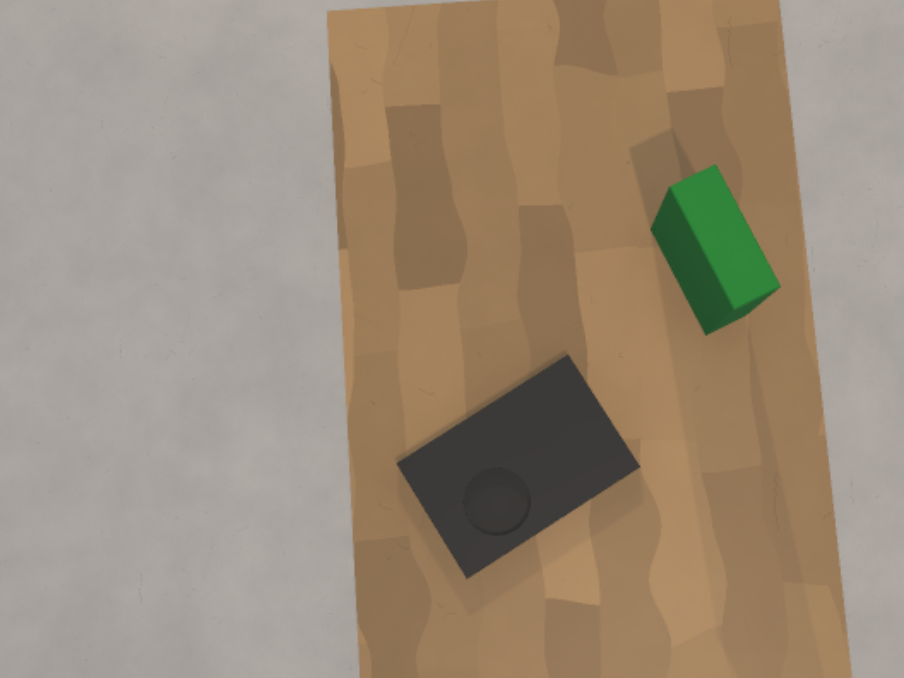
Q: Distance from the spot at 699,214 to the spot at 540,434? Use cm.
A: 19
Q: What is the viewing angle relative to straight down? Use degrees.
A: 7
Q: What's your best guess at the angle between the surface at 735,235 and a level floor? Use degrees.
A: 0
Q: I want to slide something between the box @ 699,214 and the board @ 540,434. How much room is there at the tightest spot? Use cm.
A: 8
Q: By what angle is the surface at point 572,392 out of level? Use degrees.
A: 0
